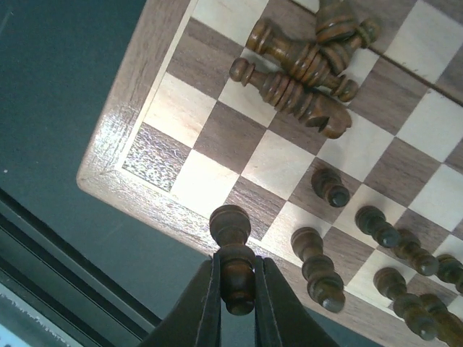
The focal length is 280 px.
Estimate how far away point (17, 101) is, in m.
0.180
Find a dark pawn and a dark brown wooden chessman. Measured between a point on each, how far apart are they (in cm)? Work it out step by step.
Dark pawn: pixel (327, 183), depth ≈ 14.1 cm
Dark brown wooden chessman: pixel (312, 108), depth ≈ 13.3 cm
Gap across the image ≈ 3.7 cm
Depth gap = 14.1 - 13.3 = 0.8 cm
Straight-line distance = √(gap across the image² + depth gap²) = √(3.7² + 0.8²) = 3.8 cm
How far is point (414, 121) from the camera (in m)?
0.146
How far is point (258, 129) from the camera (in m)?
0.152
